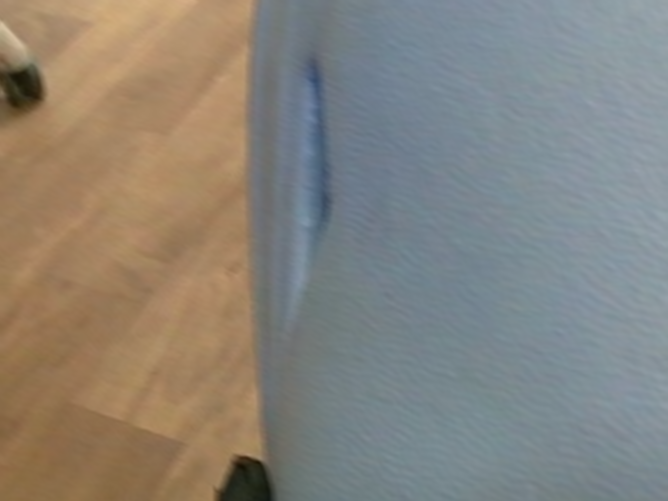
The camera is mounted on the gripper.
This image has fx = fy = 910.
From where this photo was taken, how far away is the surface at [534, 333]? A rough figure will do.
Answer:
approx. 7 cm
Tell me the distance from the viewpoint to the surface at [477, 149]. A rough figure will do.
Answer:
approx. 8 cm
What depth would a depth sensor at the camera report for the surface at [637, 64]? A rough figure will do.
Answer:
approx. 7 cm
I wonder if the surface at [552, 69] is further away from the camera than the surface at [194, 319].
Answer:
nope
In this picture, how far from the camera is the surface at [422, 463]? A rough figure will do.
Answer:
approx. 7 cm
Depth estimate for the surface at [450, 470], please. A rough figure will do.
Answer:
approx. 7 cm
